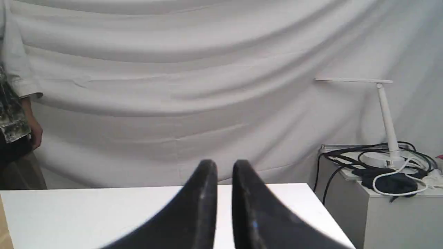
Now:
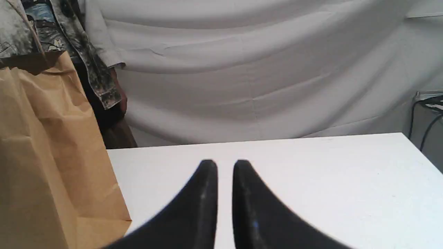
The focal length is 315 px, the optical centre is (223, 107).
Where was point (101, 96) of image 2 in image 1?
[4, 127]
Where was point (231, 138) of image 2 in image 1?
[150, 180]
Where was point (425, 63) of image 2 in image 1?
[329, 120]
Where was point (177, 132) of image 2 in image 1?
[91, 171]
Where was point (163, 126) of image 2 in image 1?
[76, 163]
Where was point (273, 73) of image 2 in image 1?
[198, 117]
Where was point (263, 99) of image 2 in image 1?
[187, 141]
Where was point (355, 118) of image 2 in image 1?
[270, 165]
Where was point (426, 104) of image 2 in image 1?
[329, 156]
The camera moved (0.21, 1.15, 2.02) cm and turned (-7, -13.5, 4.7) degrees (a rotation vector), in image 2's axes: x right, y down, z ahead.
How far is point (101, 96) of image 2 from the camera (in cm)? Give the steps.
Match in image 1: (4, 127)
Lens distortion: small
Without the rotation = (4, 127) rotated by (7, 13.5, -4.7) degrees = (101, 101)
Parallax in y = 101 - 96 = 5 px, too small to triangulate
Estimated depth ≈ 97.1 cm
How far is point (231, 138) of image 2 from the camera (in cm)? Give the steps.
Match in image 1: (150, 180)
Lens distortion: small
Without the rotation = (150, 180) rotated by (7, 13.5, -4.7) degrees = (231, 141)
Parallax in y = 141 - 138 = 3 px, too small to triangulate
Estimated depth ≈ 115.8 cm
